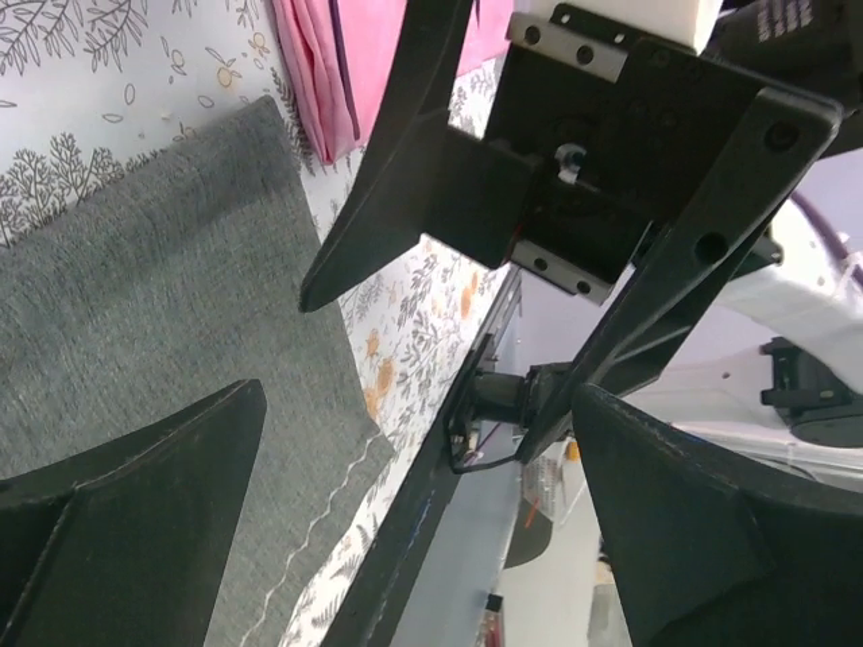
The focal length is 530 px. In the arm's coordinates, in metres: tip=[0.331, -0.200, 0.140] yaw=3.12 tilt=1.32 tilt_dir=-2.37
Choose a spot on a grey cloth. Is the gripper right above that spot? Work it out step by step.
Grey cloth: at (151, 299)
Going straight down, the gripper lands at: (116, 363)
Error right in the picture ≈ 0.018 m
Error up in the picture ≈ 0.021 m
Picture right, in the arm's axes = (cos(yaw), sin(yaw)) = (cos(3.12), sin(3.12)) = (-1.000, 0.022)
Picture up, in the arm's axes = (-sin(yaw), cos(yaw)) = (-0.022, -1.000)
Move = error right × picture right + error up × picture up = 0.018 × (-1.000, 0.022) + 0.021 × (-0.022, -1.000) = (-0.018, -0.021) m
Goal = tip + move = (0.331, -0.200) + (-0.018, -0.021) = (0.313, -0.221) m
Distance to move = √((-0.018)² + (-0.021)²) = 0.028 m
Lined up (within 0.02 m)? 0.028 ≥ 0.02, so no
